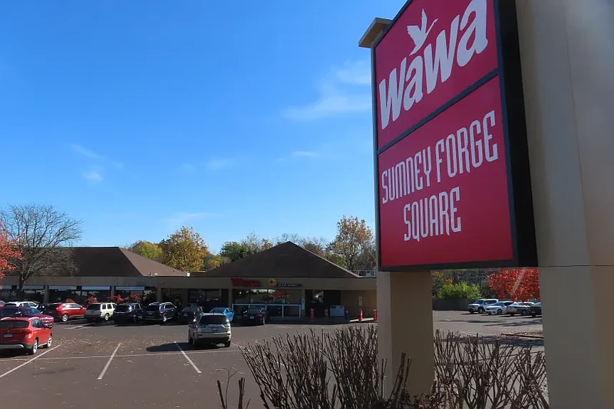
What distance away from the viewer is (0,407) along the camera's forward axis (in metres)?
9.86

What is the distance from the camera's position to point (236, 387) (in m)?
11.6

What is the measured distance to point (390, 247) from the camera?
4.89m

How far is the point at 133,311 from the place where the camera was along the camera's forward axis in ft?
120

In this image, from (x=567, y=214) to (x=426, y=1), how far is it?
261cm

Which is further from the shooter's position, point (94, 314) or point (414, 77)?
point (94, 314)

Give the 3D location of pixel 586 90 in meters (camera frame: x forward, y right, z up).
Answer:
(2.58, 1.58, 0.65)

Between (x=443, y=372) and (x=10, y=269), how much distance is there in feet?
166

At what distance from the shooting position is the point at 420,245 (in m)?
4.18

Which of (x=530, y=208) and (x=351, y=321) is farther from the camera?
(x=351, y=321)

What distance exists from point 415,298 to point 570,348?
2.48 m

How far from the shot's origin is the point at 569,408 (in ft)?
8.21

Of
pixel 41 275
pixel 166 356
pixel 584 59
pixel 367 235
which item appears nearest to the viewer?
pixel 584 59

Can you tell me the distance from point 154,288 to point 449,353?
161 ft

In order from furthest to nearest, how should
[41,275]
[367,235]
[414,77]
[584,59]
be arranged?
[367,235] > [41,275] > [414,77] > [584,59]

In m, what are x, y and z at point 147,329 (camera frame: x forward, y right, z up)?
(30.73, -10.76, -8.45)

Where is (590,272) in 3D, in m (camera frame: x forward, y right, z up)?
(2.39, 1.49, -0.35)

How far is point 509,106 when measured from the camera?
2.98m

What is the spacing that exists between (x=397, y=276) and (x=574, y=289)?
8.35 feet

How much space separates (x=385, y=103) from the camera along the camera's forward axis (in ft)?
17.0

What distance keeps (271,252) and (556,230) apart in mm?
44317

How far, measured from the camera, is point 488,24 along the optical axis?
326 centimetres

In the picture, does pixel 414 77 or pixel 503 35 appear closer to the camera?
pixel 503 35
